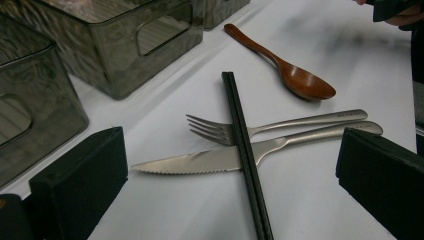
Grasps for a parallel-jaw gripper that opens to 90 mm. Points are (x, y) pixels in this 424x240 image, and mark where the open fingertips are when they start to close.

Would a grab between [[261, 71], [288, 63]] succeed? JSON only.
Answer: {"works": true}

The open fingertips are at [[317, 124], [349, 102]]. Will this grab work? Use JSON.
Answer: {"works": false, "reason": "slips"}

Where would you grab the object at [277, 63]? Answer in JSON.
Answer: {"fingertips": [[273, 99], [317, 74]]}

